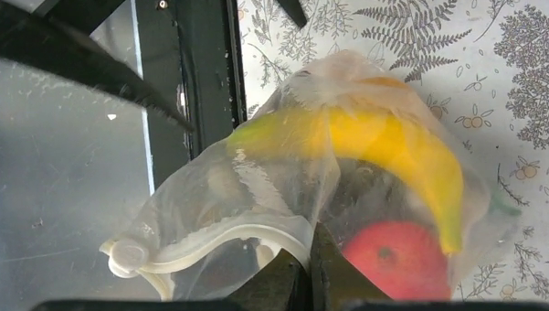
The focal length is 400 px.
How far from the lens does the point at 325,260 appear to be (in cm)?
10.1

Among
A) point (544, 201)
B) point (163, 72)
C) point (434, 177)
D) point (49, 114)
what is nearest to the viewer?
point (434, 177)

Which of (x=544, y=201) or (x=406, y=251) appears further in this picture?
(x=544, y=201)

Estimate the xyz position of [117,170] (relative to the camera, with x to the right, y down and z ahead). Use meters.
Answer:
(-0.199, 0.020, 0.526)

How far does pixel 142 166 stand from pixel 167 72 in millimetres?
118

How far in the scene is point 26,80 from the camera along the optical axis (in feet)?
1.997

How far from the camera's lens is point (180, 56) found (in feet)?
1.577

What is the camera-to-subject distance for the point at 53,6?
0.198 m

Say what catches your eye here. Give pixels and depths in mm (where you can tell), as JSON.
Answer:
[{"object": "whitish zipper", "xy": [224, 237]}, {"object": "banana", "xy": [393, 150], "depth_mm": 231}]

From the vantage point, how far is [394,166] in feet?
0.758

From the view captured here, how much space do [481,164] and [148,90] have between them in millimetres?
278

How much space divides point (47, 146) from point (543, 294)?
629mm

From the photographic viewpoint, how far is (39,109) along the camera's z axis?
0.595m

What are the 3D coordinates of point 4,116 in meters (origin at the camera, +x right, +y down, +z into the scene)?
(-0.401, -0.056, 0.631)

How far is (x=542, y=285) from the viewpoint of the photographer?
1.013 ft

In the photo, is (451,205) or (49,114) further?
(49,114)

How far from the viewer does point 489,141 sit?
0.331 meters

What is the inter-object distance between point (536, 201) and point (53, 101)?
603 mm
